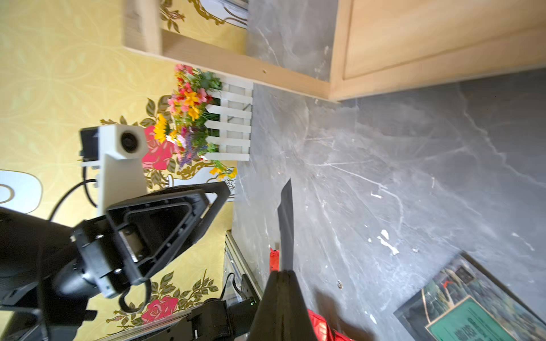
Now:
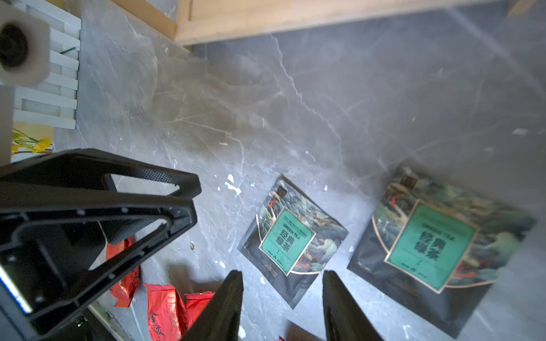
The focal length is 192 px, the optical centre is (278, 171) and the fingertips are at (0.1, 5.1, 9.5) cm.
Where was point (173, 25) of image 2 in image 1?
[325, 85]
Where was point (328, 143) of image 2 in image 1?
out of view
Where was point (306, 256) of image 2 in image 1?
out of view
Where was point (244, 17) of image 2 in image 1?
[413, 69]
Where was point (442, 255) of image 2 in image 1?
out of view
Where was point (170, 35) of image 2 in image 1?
[322, 94]
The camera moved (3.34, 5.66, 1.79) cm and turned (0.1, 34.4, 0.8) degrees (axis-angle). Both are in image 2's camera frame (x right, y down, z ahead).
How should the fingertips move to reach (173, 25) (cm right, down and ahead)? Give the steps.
In image 1: (325, 85)
Lens distortion: small
Without the rotation = (325, 85) rotated by (-0.1, -34.4, -0.8) degrees = (204, 82)
Shift in y = 82 - 25 = 57 px
Pixels from centre = 82 - 171 = -89 px
Depth = (focal length * move down - pixels from centre * move ahead) / shift = (192 * 5.66 - (-89) * 1.79) / 57 = (1086.72 - (-159.31)) / 57 = 1246.03 / 57 = 21.9 cm
Right of the camera: about -12.0 cm
Down from the camera: about -15.6 cm
From the fingertips = (right, down, depth) - fingertips = (-12.0, -15.6, 21.9) - (0.1, 5.1, 9.5) = (-12.1, -20.7, 12.4) cm
Between the fingers? no
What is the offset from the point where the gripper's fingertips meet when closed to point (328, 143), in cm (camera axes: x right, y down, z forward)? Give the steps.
In image 1: out of view, so can't triangulate
Estimated depth: about 17.4 cm
Right of the camera: about 4.6 cm
Down from the camera: about -2.3 cm
From the fingertips = (right, down, depth) - fingertips = (4.6, -2.3, 17.4) - (0.1, 5.1, 9.5) = (4.5, -7.4, 7.9) cm
Between the fingers? no
